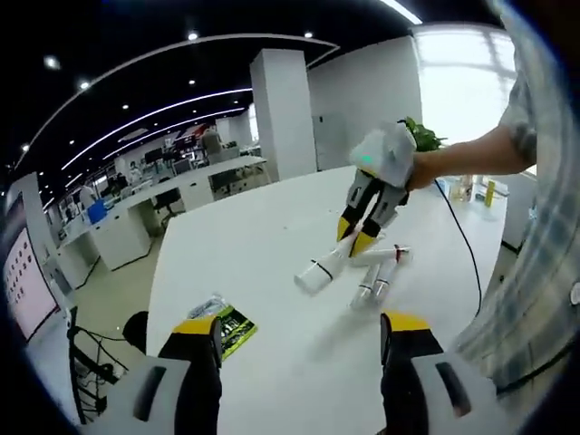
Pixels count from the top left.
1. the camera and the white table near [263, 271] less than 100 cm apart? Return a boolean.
True
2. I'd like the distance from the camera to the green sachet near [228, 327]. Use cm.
32.4 cm
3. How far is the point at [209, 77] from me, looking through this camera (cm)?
268.9 cm
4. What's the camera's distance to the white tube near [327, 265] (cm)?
25.9 cm
